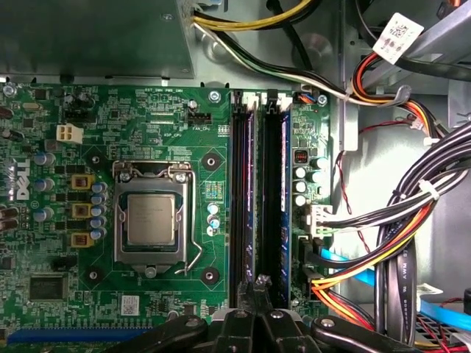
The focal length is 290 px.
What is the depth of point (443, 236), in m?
0.219
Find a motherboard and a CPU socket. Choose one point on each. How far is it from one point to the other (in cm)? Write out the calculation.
Motherboard: at (111, 111), depth ~ 19.0 cm
CPU socket: at (150, 224), depth ~ 18.5 cm
Offset in the image plane ~ 7.8 cm
Depth offset = 19.0 - 18.5 = 0.5 cm
Straight-line distance = sqrt(offset in the image plane**2 + depth offset**2) = sqrt(7.8**2 + 0.5**2) = 7.8 cm
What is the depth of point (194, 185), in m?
0.188
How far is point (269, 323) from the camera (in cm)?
9.8
